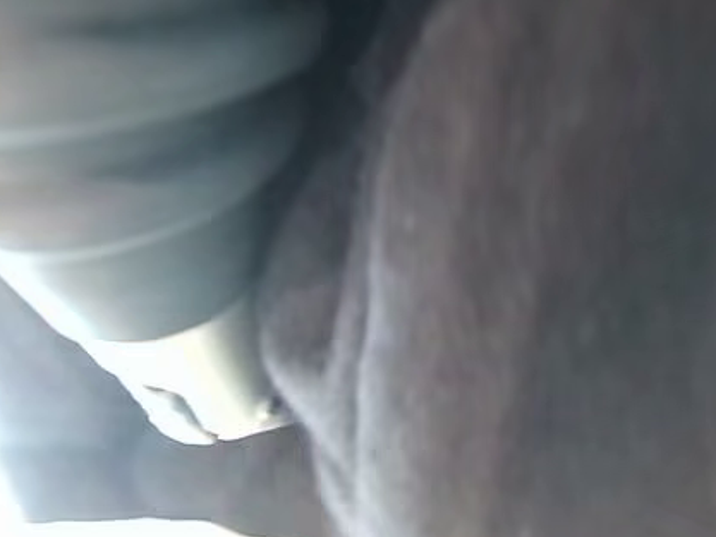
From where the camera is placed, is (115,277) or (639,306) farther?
(115,277)

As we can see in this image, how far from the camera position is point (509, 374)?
67mm

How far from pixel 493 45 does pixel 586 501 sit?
0.068 metres

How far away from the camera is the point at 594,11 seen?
0.076 meters

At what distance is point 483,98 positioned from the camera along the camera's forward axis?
3.05 inches

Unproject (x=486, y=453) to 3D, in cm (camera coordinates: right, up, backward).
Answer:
(1.8, -2.6, -7.1)

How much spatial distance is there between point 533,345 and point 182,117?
5.6 centimetres

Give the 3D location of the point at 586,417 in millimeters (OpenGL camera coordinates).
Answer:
(30, -20, -65)

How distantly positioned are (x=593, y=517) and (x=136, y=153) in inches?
3.14

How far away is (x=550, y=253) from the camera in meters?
0.062

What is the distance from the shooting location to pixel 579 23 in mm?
78

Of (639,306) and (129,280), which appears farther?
(129,280)

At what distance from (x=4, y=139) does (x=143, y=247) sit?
0.070 feet

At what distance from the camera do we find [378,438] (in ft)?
0.270

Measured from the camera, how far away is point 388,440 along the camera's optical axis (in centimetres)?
8.1

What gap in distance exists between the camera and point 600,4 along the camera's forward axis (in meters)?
0.074

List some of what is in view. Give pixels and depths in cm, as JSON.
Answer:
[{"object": "black fabric", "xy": [655, 275], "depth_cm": 6.4}]
